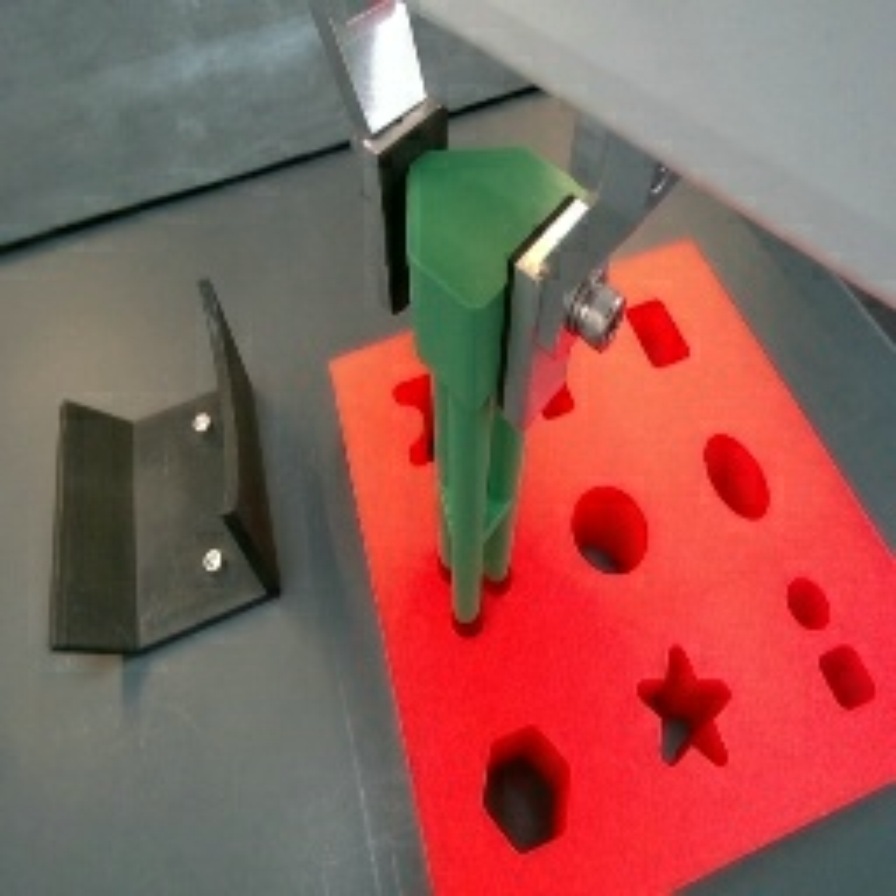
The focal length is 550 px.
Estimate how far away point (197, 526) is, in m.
0.313
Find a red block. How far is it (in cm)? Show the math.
Position in the image: (691, 561)
Opposite edges: (381, 626), (872, 528)
Size in pixels = √((872 − 381)² + (626 − 528)²) = 501 px
Actual size ≈ 22.8 cm
Depth = focal length × actual size ÷ size in pixels = 550 × 22.8 ÷ 501 = 25.0 cm
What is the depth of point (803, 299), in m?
0.376
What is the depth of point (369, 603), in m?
0.298
